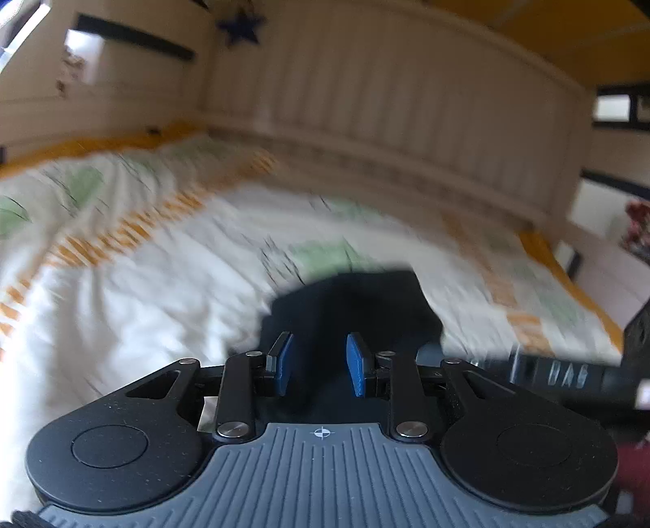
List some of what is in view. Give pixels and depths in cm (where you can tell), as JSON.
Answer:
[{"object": "cream panelled headboard", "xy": [386, 122], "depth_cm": 115.3}, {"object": "dark navy garment", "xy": [357, 309]}]

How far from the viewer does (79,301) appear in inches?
10.00

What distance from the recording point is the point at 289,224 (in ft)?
2.267

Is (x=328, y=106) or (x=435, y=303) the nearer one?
(x=435, y=303)

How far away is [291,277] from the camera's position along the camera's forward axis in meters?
0.475

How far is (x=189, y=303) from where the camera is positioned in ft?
1.152

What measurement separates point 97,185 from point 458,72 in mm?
1373

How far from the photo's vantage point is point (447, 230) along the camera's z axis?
1028 millimetres

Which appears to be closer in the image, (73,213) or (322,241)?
(73,213)

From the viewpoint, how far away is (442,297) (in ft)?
1.825

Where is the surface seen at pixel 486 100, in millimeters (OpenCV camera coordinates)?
(732, -758, 1037)

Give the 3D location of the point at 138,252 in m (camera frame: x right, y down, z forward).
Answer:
(-0.294, -0.032, 0.425)

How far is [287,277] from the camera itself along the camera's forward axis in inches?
18.61

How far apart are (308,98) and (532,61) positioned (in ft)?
3.622

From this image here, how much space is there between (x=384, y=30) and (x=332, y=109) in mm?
454

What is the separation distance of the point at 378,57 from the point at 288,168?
638mm

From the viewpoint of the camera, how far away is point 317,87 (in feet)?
3.701
